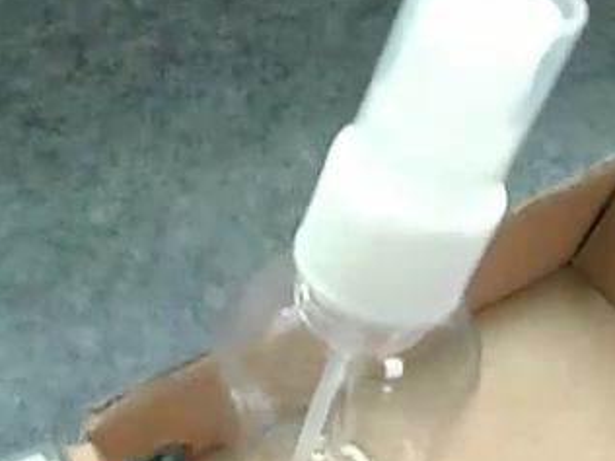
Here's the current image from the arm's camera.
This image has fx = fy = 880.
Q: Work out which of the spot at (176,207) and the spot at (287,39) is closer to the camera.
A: the spot at (176,207)
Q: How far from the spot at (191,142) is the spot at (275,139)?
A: approx. 2.6 centimetres
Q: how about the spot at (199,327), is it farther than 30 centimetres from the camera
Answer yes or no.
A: no
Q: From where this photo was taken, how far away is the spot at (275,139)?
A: approx. 27.2 centimetres
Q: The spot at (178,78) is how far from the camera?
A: approx. 28.4 centimetres
